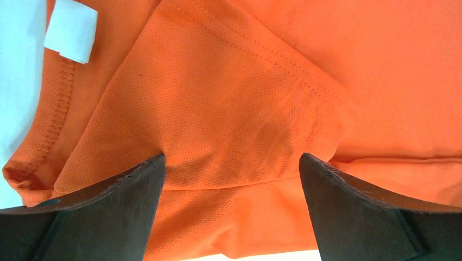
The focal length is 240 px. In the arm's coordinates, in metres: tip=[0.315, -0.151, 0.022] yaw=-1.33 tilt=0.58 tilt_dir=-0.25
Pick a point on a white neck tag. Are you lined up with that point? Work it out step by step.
White neck tag: pixel (71, 30)
Spot straight below the gripper: (227, 156)
Error right in the picture ≈ -0.075 m
Error up in the picture ≈ 0.077 m
Picture right, in the arm's axes = (cos(yaw), sin(yaw)) = (cos(-1.33), sin(-1.33)) = (0.238, -0.971)
Picture up, in the arm's axes = (-sin(yaw), cos(yaw)) = (0.971, 0.238)
Move = error right × picture right + error up × picture up = -0.075 × (0.238, -0.971) + 0.077 × (0.971, 0.238) = (0.057, 0.091) m
Target = tip + move = (0.315, -0.151) + (0.057, 0.091) = (0.372, -0.060) m
Length of the move = √(0.057² + 0.091²) = 0.107 m
Lined up (within 0.02 m)? 0.107 ≥ 0.02, so no
